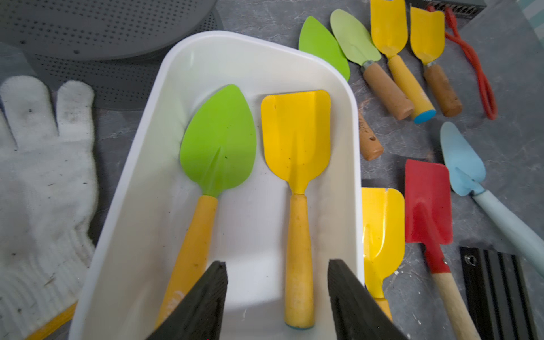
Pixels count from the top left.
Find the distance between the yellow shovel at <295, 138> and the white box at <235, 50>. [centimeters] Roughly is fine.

10 centimeters

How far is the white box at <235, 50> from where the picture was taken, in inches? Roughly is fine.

7 inches

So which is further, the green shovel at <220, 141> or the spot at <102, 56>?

The green shovel at <220, 141>

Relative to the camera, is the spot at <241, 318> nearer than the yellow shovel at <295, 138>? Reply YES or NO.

YES

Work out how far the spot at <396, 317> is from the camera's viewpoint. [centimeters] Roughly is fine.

19 centimeters

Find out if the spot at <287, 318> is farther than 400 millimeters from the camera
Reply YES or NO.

NO

